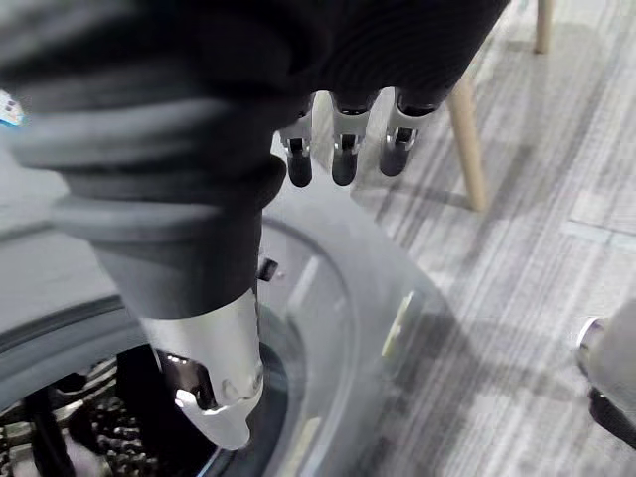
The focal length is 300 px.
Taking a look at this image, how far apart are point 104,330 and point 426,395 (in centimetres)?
50.4

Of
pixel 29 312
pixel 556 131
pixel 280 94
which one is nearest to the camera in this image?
pixel 280 94

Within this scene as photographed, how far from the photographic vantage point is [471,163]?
0.441 metres

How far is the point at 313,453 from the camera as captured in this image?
0.367 meters

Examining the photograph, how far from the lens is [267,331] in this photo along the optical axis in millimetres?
245

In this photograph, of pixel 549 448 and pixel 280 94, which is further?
pixel 549 448

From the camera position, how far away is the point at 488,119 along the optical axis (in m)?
0.584

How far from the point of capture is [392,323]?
0.434 metres

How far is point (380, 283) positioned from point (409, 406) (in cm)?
28.3

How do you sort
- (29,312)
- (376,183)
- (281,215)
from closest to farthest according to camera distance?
(29,312), (281,215), (376,183)

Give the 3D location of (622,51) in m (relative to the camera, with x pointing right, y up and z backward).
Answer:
(0.537, 0.341, -0.493)

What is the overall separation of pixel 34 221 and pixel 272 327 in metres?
0.171

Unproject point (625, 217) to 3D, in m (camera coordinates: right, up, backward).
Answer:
(0.465, 0.048, -0.434)

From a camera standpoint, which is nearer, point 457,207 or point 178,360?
point 178,360

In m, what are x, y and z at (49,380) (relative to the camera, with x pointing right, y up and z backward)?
(-0.121, -0.061, -0.138)

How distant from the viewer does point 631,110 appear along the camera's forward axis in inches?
18.30

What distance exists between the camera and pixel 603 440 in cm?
37.9

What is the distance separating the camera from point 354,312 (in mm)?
336

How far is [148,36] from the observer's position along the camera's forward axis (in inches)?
1.39

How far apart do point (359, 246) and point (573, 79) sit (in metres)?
0.559

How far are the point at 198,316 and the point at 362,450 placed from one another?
58.6cm

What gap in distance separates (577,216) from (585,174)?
0.072m

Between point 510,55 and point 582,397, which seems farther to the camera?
point 510,55
